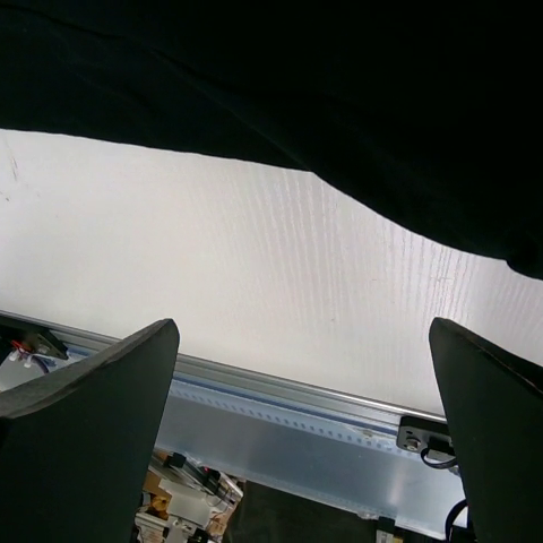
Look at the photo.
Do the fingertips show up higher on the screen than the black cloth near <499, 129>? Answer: no
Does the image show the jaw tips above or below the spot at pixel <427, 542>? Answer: above
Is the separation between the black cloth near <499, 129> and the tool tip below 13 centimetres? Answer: yes
